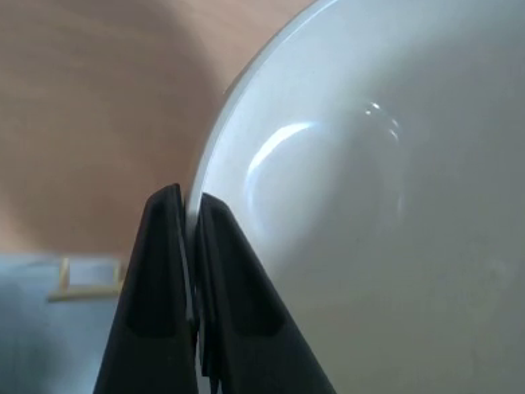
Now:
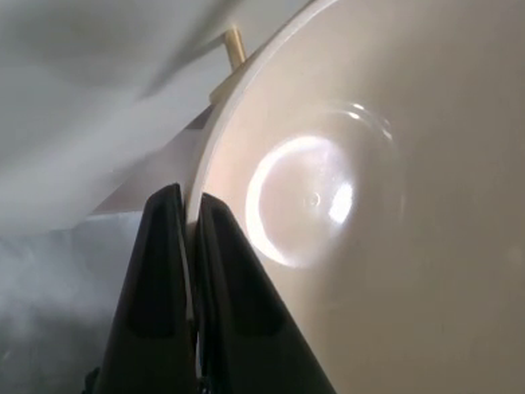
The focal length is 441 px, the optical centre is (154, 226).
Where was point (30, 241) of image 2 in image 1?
out of view
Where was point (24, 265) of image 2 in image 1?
out of view
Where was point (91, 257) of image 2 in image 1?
out of view
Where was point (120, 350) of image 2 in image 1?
on the gripper
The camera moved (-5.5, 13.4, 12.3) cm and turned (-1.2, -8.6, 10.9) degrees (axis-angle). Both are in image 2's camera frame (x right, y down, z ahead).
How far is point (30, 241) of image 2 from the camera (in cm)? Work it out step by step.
Match in image 1: out of view, so can't triangulate
Estimated depth ≈ 71.6 cm
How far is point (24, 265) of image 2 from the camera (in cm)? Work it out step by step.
Match in image 1: out of view, so can't triangulate
Estimated depth ≈ 70.3 cm
